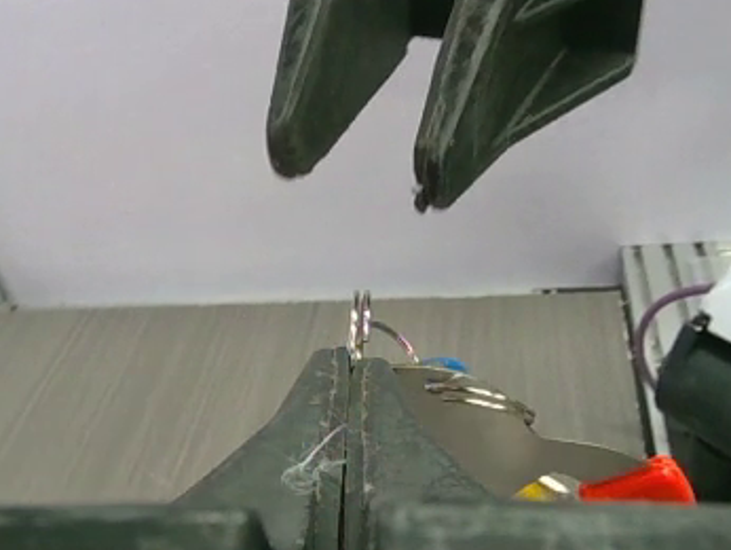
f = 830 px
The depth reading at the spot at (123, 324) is 0.869 m.
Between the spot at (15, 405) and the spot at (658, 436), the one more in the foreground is the spot at (658, 436).
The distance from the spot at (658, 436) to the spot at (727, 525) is 0.650 m.
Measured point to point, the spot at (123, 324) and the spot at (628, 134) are 0.540 m apart.
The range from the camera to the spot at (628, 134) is 0.763 m.
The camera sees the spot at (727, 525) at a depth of 0.035 m.
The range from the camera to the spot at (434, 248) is 0.861 m.
